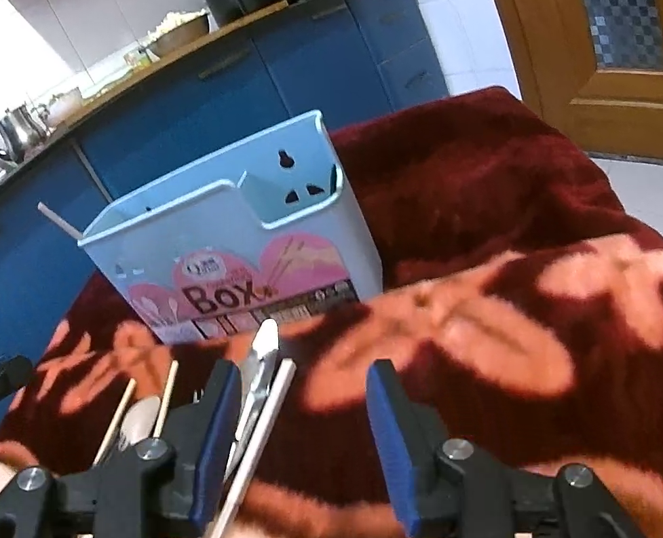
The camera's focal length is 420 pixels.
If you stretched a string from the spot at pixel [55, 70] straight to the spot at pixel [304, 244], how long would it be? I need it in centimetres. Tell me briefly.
About 118.4 cm apart.
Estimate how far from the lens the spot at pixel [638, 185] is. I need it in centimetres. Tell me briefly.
Depth: 104.0 cm.
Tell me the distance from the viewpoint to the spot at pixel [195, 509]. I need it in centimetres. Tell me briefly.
Depth: 6.6 cm.
